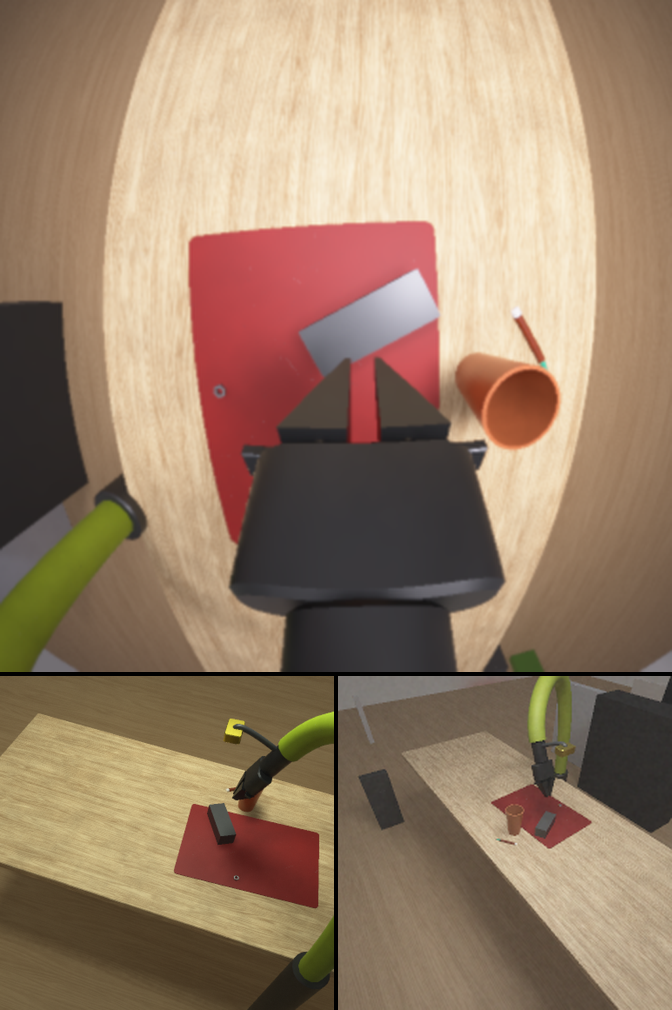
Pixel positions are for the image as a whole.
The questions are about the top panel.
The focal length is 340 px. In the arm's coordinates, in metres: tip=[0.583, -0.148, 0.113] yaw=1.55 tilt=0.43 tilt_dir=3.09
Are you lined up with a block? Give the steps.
Block: pixel (370, 322)
Going straight down, the gripper lands at: (360, 338)
Offset right in the picture: about 0.009 m
Offset up in the picture: about 0.014 m
Picture right, in the arm's axes = (cos(yaw), sin(yaw)) = (cos(1.55), sin(1.55)) = (0.021, 1.000)
Picture up, in the arm's axes = (-sin(yaw), cos(yaw)) = (-1.000, 0.021)
Move = offset right * picture right + offset up * picture up = 0.009 * (0.021, 1.000) + 0.014 * (-1.000, 0.021) = (-0.014, 0.009) m
New position = tip + move = (0.583, -0.148) + (-0.014, 0.009) = (0.569, -0.139) m
Length of the move = sqrt((-0.014)^2 + 0.009^2) = 0.017 m
Lined up (within 0.02 m)? 0.017 < 0.02, so yes
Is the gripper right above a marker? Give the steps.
Marker: pixel (528, 336)
Going straight down, the gripper lands at: (360, 338)
Offset right in the picture: about 0.182 m
Offset up in the picture: about -0.009 m
Picture right, in the arm's axes = (cos(yaw), sin(yaw)) = (cos(1.55), sin(1.55)) = (0.021, 1.000)
Picture up, in the arm's axes = (-sin(yaw), cos(yaw)) = (-1.000, 0.021)
Move = offset right * picture right + offset up * picture up = 0.182 * (0.021, 1.000) + (-0.009) * (-1.000, 0.021) = (0.013, 0.182) m
New position = tip + move = (0.583, -0.148) + (0.013, 0.182) = (0.596, 0.034) m
Length of the move = sqrt(0.013^2 + 0.182^2) = 0.182 m
Lined up (within 0.02 m)? 0.182 >= 0.02, so no
